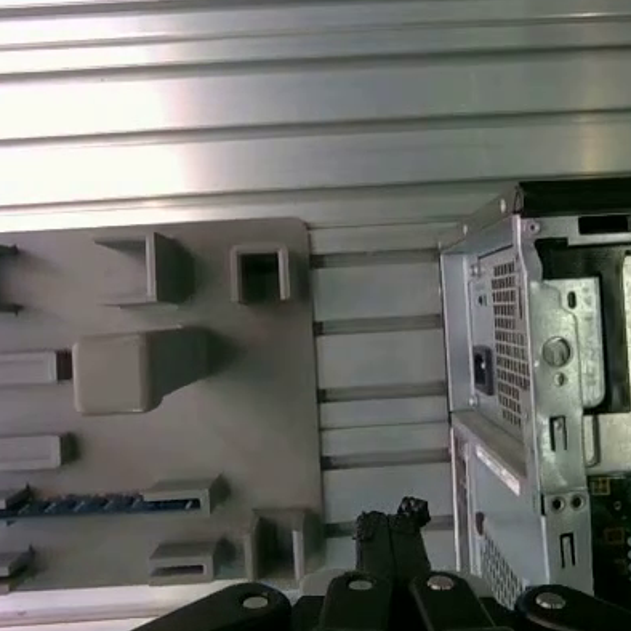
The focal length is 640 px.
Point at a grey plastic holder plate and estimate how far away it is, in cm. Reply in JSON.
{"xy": [231, 415], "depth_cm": 36.7}
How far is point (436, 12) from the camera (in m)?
0.383
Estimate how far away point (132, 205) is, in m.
0.375
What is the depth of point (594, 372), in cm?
21.0
